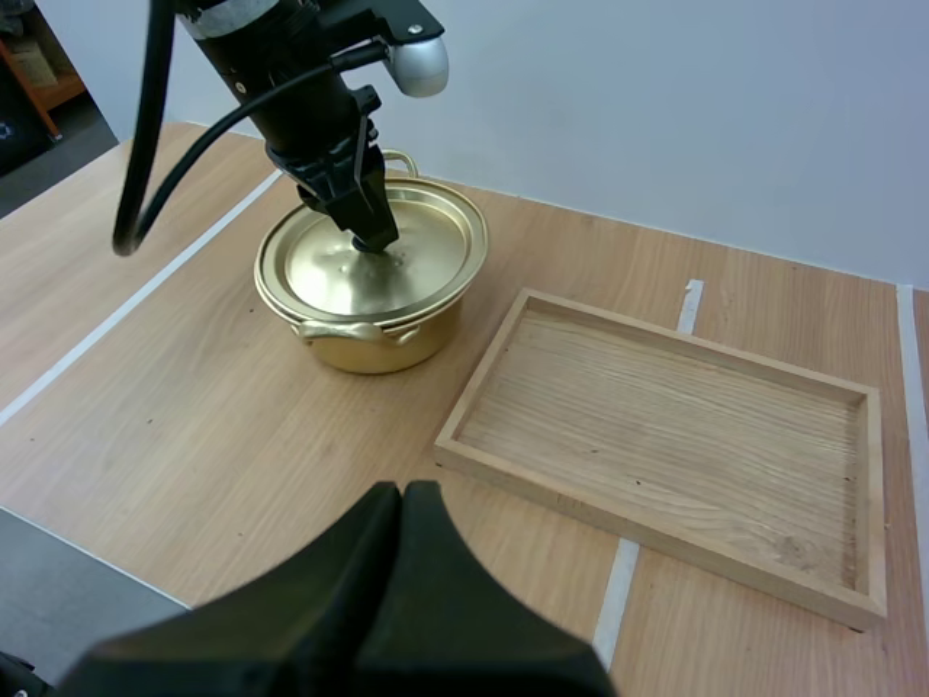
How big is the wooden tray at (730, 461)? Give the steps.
Actual size ≈ 25.9 cm
Edge pixels: (483, 358), (881, 515)
Size in the image = √((881 - 483)² + (515 - 358)²) = 428 px
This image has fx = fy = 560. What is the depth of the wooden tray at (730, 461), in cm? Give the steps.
Distance = focal length × actual size / size in the image = 560 × 25.9 / 428 = 33.9 cm
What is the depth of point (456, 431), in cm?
37.3
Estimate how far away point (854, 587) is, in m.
0.310
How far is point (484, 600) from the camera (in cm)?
6.9
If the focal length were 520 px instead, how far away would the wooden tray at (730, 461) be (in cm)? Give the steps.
Distance = focal length × actual size / size in the image = 520 × 25.9 / 428 = 31.5 cm
